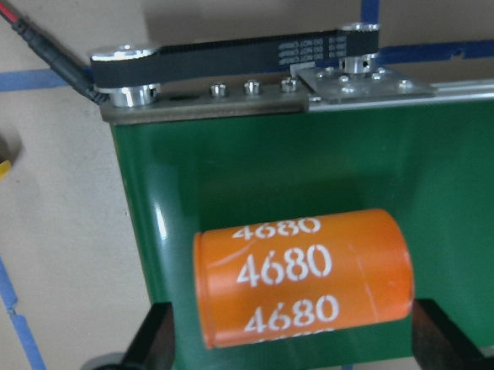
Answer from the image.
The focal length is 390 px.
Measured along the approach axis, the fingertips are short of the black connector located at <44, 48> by five centimetres.
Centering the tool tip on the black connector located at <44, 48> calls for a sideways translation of twelve centimetres to the left.
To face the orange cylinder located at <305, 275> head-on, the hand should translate one centimetre to the right and two centimetres up.
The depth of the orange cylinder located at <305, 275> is fifteen centimetres.
